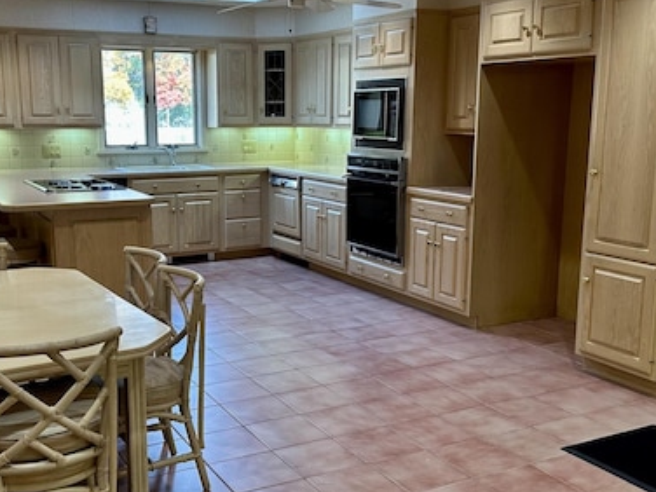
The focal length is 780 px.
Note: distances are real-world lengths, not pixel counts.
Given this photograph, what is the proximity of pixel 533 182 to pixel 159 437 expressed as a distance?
315cm

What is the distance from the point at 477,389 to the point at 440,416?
1.46 feet

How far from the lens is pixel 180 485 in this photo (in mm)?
3099

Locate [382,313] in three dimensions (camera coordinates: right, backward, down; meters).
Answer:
(0.40, -5.79, 0.50)

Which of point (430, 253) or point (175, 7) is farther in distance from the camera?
point (175, 7)

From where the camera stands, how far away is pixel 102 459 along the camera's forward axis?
7.68ft

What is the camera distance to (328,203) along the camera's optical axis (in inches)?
263

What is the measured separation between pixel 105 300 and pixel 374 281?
345 centimetres

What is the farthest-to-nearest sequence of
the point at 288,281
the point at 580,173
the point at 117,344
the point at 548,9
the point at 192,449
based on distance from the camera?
the point at 288,281 > the point at 580,173 > the point at 548,9 > the point at 192,449 > the point at 117,344

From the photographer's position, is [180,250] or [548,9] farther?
[180,250]

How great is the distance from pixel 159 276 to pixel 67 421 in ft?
3.82

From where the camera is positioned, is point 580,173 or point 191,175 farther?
point 191,175

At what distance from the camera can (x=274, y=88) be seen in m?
7.73

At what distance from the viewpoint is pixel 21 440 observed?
85.8 inches

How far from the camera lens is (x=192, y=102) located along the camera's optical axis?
25.6ft

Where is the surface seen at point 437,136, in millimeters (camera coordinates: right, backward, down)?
(791, -5749, -795)

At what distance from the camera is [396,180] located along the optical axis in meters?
5.72

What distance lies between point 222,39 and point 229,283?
8.32 feet

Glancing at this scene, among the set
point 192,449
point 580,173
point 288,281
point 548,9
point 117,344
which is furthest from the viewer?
point 288,281

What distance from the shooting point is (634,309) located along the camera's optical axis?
416 cm

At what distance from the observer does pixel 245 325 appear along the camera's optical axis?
5.38 meters

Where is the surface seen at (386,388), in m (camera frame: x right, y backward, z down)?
(0.31, -4.23, 0.77)

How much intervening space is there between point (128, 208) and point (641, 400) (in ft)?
10.4
